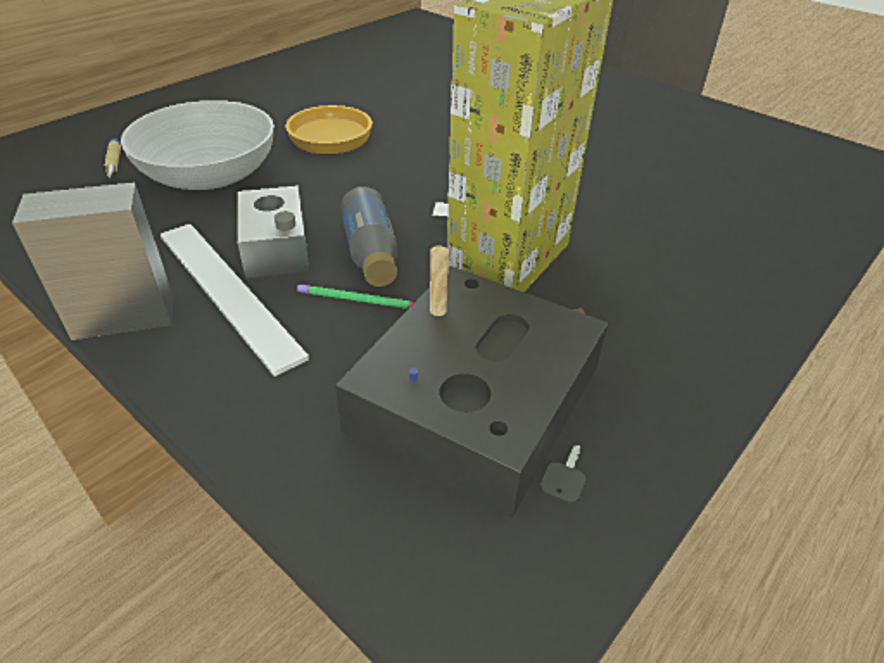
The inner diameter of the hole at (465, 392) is 3.6 cm.
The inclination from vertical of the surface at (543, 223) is 0 degrees.
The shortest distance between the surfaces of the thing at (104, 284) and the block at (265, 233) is 6.7 cm.
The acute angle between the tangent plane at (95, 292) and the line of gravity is 0 degrees.
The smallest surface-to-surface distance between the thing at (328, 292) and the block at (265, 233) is 2.6 cm.
